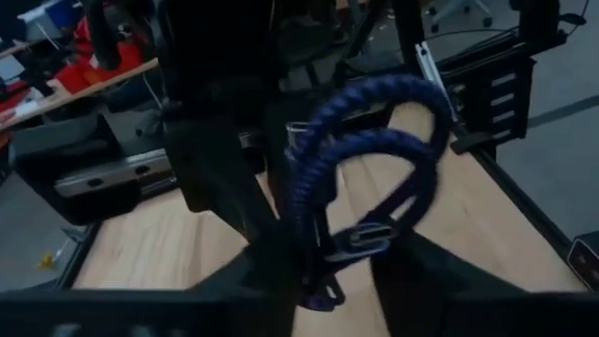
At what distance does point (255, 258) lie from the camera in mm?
71

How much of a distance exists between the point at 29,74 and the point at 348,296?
10.128 ft

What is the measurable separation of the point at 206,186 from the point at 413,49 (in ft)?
1.918

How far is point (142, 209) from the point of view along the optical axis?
74.2 centimetres

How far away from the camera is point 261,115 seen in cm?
17.5

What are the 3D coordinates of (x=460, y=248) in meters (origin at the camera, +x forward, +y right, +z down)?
(0.408, 0.199, 0.098)

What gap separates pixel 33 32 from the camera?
420.4cm

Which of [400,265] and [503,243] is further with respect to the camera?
[503,243]

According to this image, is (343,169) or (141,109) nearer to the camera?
(343,169)

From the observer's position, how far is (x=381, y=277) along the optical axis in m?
0.093

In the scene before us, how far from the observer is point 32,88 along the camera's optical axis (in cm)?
263.2

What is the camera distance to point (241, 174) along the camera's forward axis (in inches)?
5.81

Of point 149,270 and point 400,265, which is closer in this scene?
point 400,265

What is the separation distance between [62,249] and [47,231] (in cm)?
46.5

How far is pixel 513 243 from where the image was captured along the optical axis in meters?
0.387

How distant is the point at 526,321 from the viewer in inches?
1.62

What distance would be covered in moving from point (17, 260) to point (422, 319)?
353.9cm

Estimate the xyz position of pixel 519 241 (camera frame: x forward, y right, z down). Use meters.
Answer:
(0.385, 0.260, 0.086)

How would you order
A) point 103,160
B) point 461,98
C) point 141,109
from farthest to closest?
point 141,109, point 461,98, point 103,160

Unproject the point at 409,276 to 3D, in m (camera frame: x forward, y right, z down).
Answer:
(0.074, 0.025, 0.024)

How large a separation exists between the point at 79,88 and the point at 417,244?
2.689 metres

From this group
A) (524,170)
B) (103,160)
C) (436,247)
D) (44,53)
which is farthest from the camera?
(44,53)

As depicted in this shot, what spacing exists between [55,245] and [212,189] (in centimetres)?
318.8
